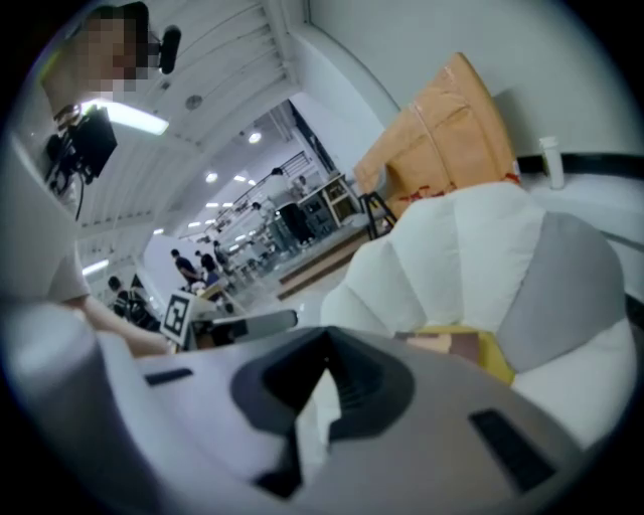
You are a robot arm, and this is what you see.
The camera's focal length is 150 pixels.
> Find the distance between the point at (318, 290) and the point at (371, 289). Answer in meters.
1.240 meters
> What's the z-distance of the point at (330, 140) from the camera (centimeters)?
231.7 centimeters
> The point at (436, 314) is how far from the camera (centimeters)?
40.0 centimeters
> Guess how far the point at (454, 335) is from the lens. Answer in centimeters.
28.8 centimeters
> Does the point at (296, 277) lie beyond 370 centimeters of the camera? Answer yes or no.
no
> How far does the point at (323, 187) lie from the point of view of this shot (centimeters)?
232.6 centimeters
